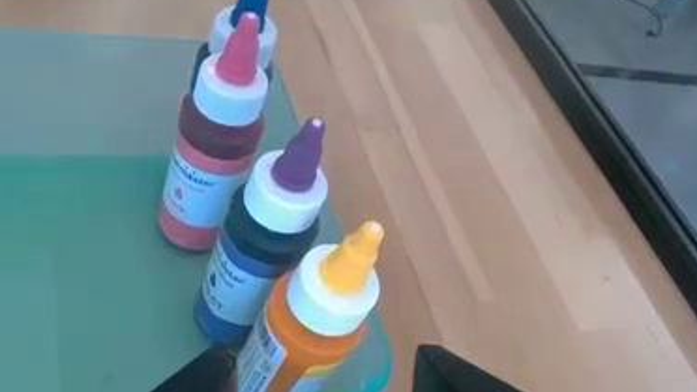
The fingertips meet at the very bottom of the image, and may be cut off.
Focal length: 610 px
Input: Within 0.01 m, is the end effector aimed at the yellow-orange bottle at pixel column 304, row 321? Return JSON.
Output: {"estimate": false}
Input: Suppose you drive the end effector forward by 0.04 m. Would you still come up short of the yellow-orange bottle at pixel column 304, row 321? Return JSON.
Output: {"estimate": true}
